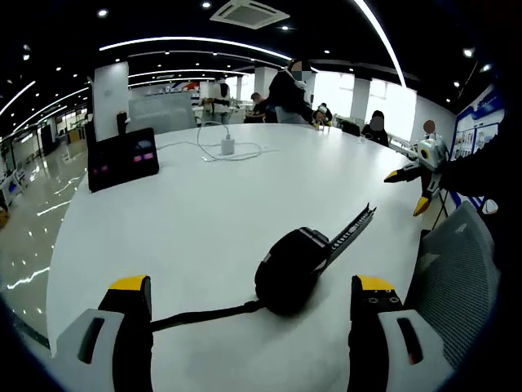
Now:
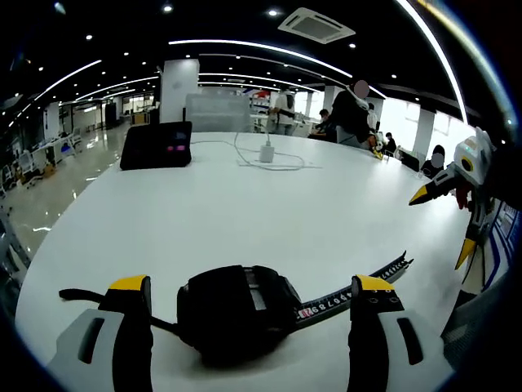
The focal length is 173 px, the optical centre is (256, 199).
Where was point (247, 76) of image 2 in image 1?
[176, 70]
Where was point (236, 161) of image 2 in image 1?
[201, 158]
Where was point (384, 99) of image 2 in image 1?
[316, 73]
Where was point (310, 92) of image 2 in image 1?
[239, 76]
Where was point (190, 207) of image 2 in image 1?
[187, 209]
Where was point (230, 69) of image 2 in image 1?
[159, 67]
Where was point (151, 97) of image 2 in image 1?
[83, 110]
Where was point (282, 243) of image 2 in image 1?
[280, 218]
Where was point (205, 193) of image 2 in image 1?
[192, 194]
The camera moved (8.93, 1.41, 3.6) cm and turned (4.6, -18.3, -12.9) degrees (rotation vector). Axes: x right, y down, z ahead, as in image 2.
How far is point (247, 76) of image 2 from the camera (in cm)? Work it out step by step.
Same point in image 1: (176, 70)
Lens distortion: too large to triangulate
Depth by eye: about 522.7 cm
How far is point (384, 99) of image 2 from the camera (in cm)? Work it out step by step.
Same point in image 1: (316, 73)
Lens distortion: too large to triangulate
Depth by eye: about 401.9 cm
